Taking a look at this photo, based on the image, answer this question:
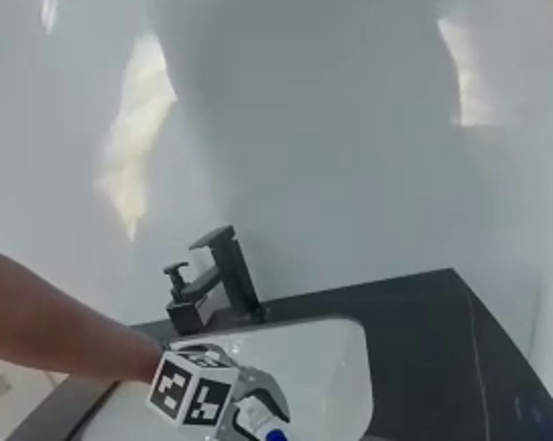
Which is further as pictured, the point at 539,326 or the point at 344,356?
the point at 539,326

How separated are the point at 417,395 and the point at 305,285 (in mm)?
340

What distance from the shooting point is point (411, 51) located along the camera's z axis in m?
0.483

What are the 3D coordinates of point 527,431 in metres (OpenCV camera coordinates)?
(0.232, 0.172, 0.189)

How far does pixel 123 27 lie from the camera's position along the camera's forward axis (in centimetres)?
54.7

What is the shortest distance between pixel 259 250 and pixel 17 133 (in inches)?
26.49

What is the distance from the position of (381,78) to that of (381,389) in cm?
47.3

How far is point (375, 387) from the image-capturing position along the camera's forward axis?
309mm

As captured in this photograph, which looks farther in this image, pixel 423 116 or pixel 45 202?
pixel 45 202

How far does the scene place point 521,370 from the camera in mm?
260

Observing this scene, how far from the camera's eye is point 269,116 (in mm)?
548

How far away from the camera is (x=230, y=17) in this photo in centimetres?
51.9

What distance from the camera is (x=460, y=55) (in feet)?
1.536

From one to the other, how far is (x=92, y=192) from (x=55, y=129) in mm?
175

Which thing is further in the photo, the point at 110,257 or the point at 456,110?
the point at 110,257

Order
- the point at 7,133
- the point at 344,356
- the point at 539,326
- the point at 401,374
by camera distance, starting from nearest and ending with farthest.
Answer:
the point at 401,374
the point at 344,356
the point at 539,326
the point at 7,133

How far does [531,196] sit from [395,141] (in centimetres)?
27.3

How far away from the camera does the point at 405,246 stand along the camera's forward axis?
55.0 cm

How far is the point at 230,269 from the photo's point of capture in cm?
53.8

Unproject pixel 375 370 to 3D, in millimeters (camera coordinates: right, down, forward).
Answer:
(124, 179, 337)

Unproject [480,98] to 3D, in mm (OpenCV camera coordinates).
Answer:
(339, -219, 475)

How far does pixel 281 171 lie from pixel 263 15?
27.6 centimetres

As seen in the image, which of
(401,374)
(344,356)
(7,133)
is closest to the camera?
(401,374)
